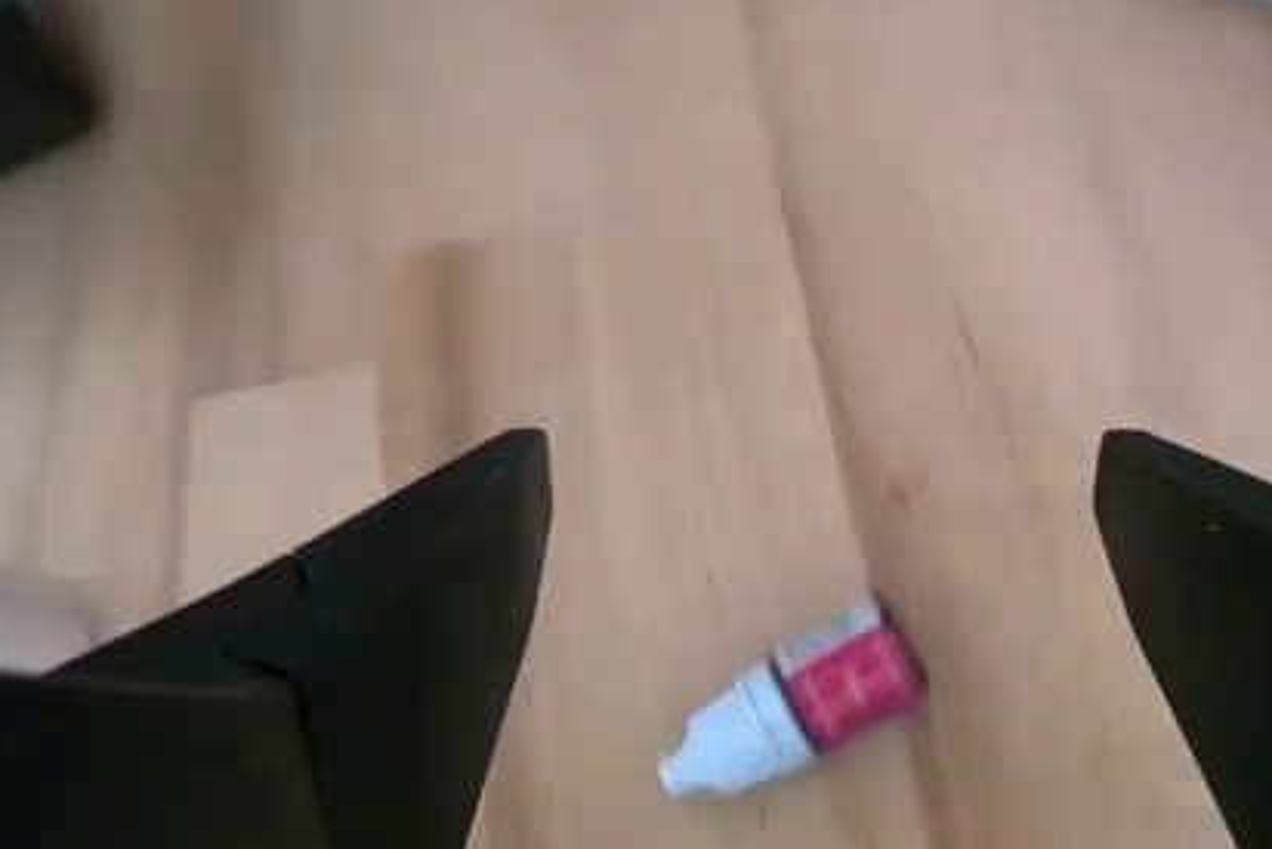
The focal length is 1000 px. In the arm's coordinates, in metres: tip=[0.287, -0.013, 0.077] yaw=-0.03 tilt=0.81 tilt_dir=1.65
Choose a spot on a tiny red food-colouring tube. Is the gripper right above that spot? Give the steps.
Tiny red food-colouring tube: at (798, 693)
Spot straight below the gripper: (845, 606)
Offset right in the image ≈ -0.009 m
Offset up in the image ≈ -0.015 m
Image right, in the arm's axes = (cos(yaw), sin(yaw)) = (cos(-0.03), sin(-0.03)) = (1.000, -0.030)
Image up, in the arm's axes = (-sin(yaw), cos(yaw)) = (0.030, 1.000)
Move = offset right × image right + offset up × image up = -0.009 × (1.000, -0.030) + (-0.015) × (0.030, 1.000) = (-0.009, -0.015) m
Goal = tip + move = (0.287, -0.013) + (-0.009, -0.015) = (0.278, -0.028) m
Distance to move = √((-0.009)² + (-0.015)²) = 0.017 m
Lined up (within 0.02 m)? 0.017 < 0.02, so yes
